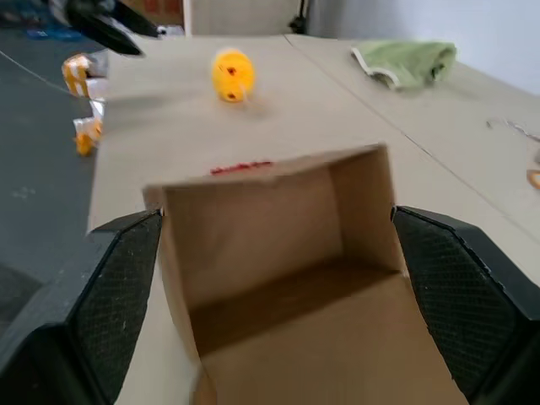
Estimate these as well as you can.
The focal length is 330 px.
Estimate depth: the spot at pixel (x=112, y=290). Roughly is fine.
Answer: ~7 centimeters.
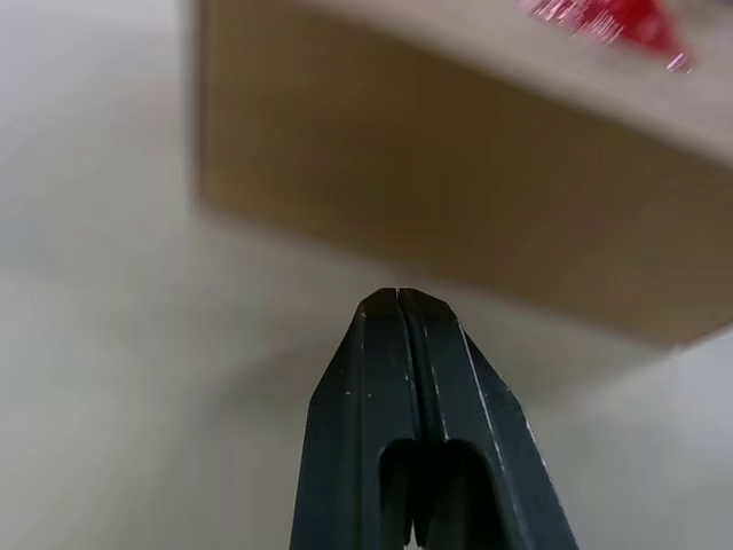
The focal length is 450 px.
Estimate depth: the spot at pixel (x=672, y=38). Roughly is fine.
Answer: ~11 centimeters.
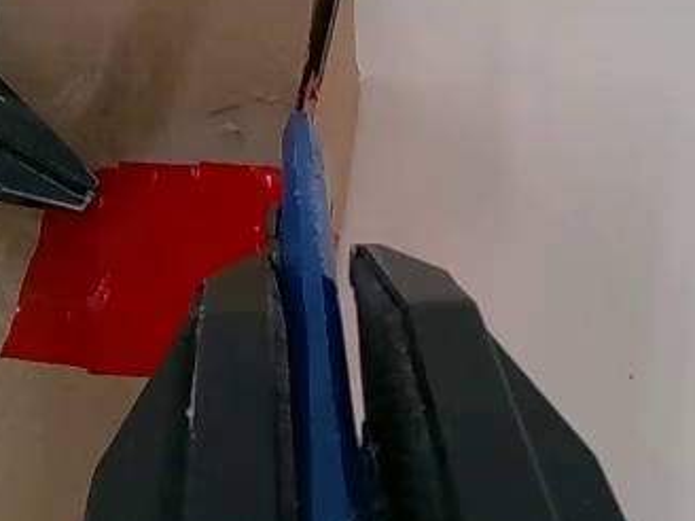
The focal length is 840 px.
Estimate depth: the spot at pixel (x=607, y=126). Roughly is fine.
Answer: ~23 centimeters.
